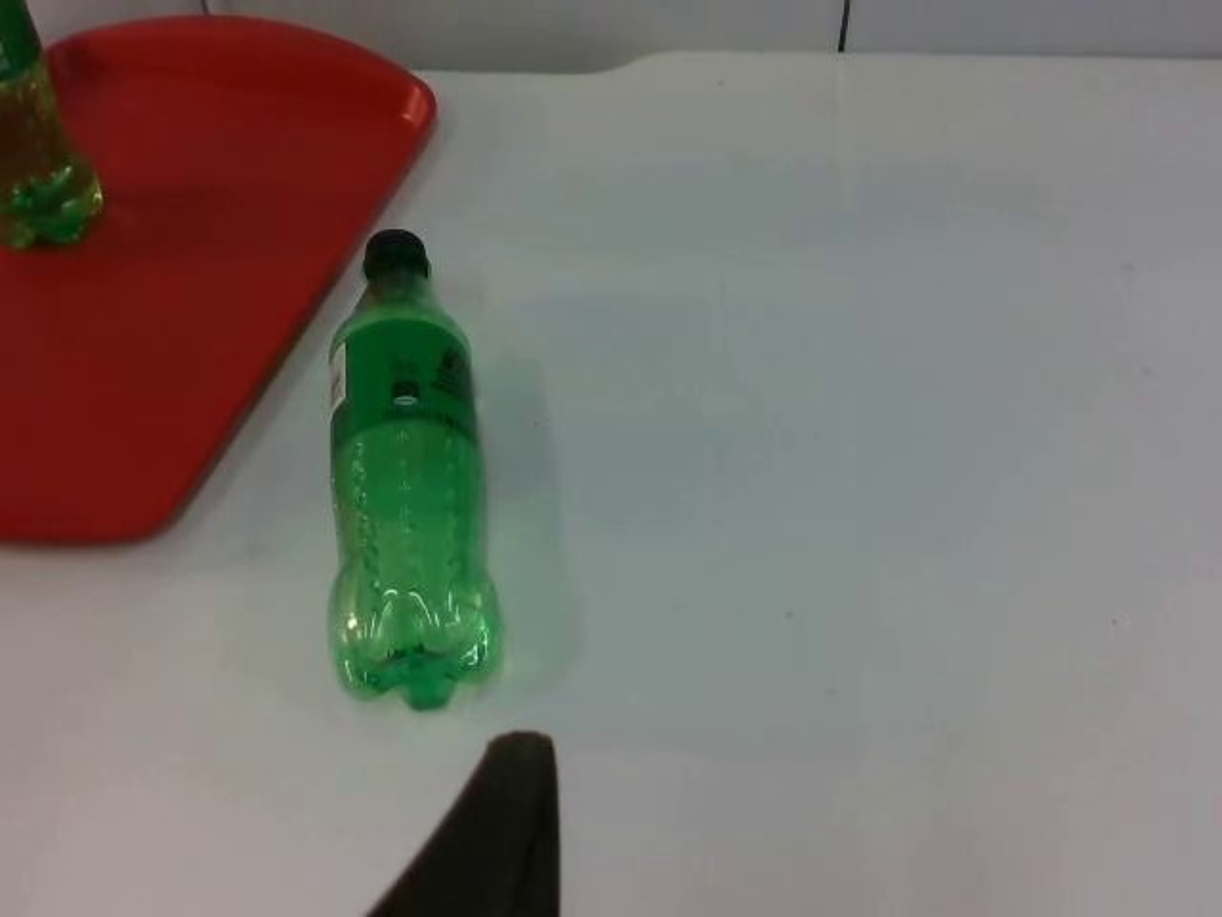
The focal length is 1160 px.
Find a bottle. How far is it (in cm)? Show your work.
Location: (413, 597)
Endpoints: (333, 469), (482, 469)
Span in pixels = 482 - 333 = 149 px
Physical span ≈ 5.7 cm
Depth = focal length · physical span / span in pixels = 1160 · 5.7 / 149 = 44.4 cm
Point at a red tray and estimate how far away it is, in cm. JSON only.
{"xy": [249, 144], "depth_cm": 66.8}
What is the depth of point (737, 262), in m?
0.599
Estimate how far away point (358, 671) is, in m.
0.420
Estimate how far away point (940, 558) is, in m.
0.475
